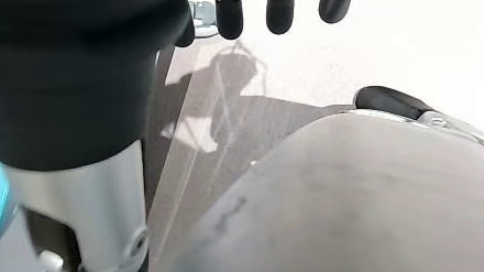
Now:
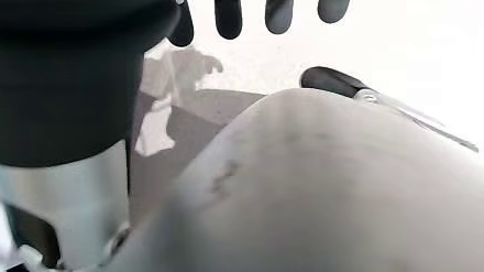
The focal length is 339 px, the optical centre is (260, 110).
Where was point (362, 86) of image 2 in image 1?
[426, 108]
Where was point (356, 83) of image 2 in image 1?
[419, 104]
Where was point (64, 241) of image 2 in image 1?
on the gripper
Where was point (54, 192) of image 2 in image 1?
on the gripper
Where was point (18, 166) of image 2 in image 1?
on the gripper
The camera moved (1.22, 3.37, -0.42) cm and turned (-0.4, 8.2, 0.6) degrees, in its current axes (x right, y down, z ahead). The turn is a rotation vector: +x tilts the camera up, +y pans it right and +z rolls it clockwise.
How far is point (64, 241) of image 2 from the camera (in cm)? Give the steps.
Match in image 1: it moves with the camera, so can't triangulate
Depth ≈ 6.8 cm
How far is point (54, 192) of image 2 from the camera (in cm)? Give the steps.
Match in image 1: it moves with the camera, so can't triangulate
Depth ≈ 6.1 cm
